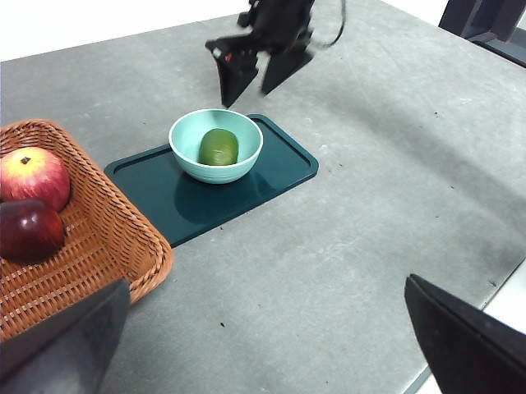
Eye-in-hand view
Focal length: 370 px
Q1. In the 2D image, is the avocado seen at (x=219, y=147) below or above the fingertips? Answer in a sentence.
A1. The avocado seen at (x=219, y=147) appears above the fingertips in the 2D image.

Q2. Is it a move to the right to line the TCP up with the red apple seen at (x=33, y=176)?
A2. no

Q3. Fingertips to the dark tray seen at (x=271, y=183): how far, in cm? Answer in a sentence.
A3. The gap from the gripper tips to the dark tray seen at (x=271, y=183) is around 39.2 centimeters.

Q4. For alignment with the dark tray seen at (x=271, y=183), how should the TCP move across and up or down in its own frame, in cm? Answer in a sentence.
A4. The sideways and vertical offset from the gripper's axis to the dark tray seen at (x=271, y=183) is 0.2 centimeters to the right and 9.0 centimeters down.

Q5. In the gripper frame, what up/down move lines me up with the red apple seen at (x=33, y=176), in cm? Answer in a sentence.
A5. The TCP, moving up or down in the gripper's frame to center on the red apple seen at (x=33, y=176), needs to go 4.4 centimeters down.

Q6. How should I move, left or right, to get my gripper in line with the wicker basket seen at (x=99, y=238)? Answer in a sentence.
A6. The wicker basket seen at (x=99, y=238) lies to the gripper's left.

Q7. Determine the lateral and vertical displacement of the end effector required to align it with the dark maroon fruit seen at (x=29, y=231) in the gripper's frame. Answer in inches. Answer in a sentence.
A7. The in-plane displacement from the gripper axis to the dark maroon fruit seen at (x=29, y=231) amounts to 9.0 inches to the left and 3.3 inches down.

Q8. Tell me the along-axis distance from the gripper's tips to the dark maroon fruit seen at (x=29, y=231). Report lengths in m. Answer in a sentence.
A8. In the pointing direction, the distance still to close between the jaws and the dark maroon fruit seen at (x=29, y=231) is 0.217 meters.

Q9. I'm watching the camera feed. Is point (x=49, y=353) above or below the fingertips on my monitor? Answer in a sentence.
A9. Point (x=49, y=353) appears below the fingertips in the picture.

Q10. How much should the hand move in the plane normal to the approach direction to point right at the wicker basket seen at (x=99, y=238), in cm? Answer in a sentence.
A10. In the gripper frame, pointing the fingers straight at the wicker basket seen at (x=99, y=238) calls for a shift of 19.0 centimeters to the left and 11.8 centimeters down.

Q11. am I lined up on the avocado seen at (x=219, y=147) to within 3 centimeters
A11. no

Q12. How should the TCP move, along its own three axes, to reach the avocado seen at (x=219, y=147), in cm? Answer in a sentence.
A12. The fingertips will meet the avocado seen at (x=219, y=147) after a gripper-frame move of 6.7 centimeters to the left, 3.8 centimeters down and 37.6 centimeters forward.

